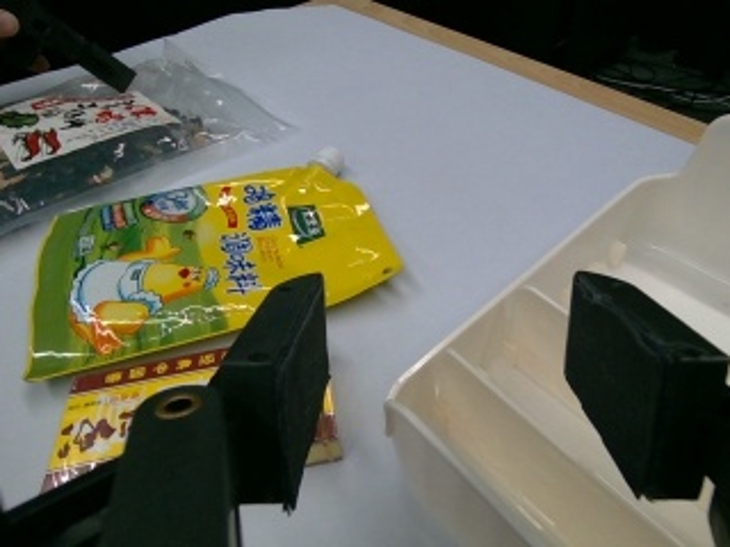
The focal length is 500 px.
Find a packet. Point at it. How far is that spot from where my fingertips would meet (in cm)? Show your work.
Where the fingertips would meet: at (444, 302), depth ≈ 11.2 cm
Packet: at (163, 265), depth ≈ 28.7 cm
Forward = object depth - fingertip depth = 28.7 - 11.2 = 17.5 cm
Right of the fingertips ≈ -14.9 cm
Down from the fingertips ≈ -1.1 cm
Straight-line distance = √(forward² + right² + down²) = √(17.5² + (-14.9)² + (-1.1)²) = 23.0 cm
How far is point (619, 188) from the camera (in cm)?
35.7
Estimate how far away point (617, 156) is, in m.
0.38
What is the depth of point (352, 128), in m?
0.42
